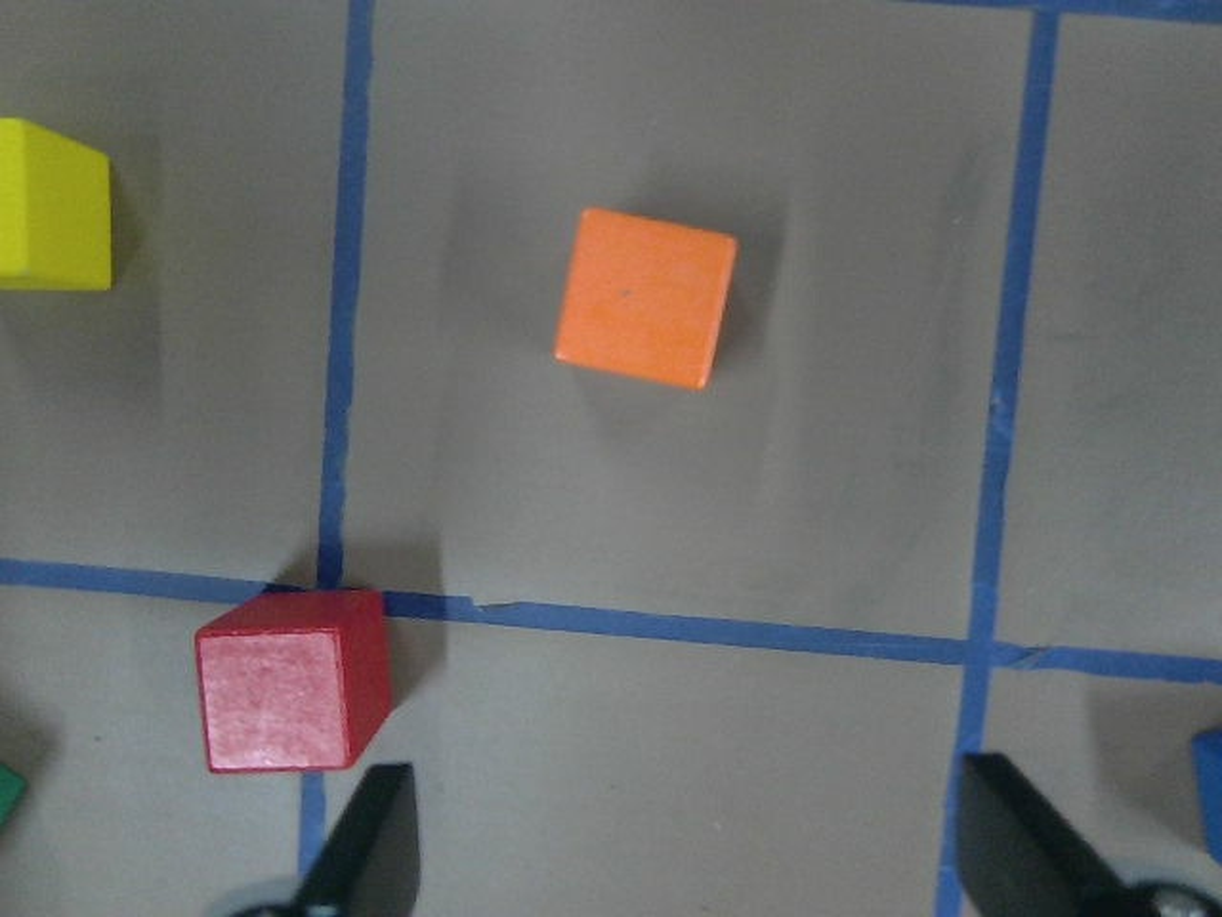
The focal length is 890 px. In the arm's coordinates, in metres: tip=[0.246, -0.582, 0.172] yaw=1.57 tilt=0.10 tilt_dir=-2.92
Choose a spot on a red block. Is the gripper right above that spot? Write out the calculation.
Red block: at (294, 667)
Where the gripper would land: (658, 604)
Offset right in the image ≈ -0.119 m
Offset up in the image ≈ -0.010 m
Image right, in the arm's axes = (cos(yaw), sin(yaw)) = (cos(1.57), sin(1.57)) = (0.001, 1.000)
Image up, in the arm's axes = (-sin(yaw), cos(yaw)) = (-1.000, 0.001)
Move = offset right × image right + offset up × image up = -0.119 × (0.001, 1.000) + (-0.010) × (-1.000, 0.001) = (0.010, -0.119) m
Target = tip + move = (0.246, -0.582) + (0.010, -0.119) = (0.256, -0.701) m
Length of the move = √(0.010² + (-0.119)²) = 0.119 m
Lined up (within 0.02 m)? 0.119 ≥ 0.02, so no
